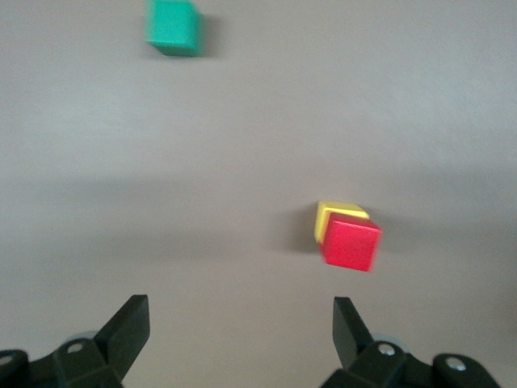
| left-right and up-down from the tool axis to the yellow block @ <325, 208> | Right by 8.8 centimetres / up by 3.1 centimetres |
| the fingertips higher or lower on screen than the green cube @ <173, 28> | Lower |
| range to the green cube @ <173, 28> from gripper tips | 32.7 centimetres |
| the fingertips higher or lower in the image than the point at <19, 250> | Lower |
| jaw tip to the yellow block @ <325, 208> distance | 23.4 centimetres |
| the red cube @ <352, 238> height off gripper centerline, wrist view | Up by 0.7 centimetres |
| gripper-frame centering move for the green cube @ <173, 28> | Left by 8.9 centimetres / up by 23.6 centimetres |
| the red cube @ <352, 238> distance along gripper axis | 15.8 centimetres |
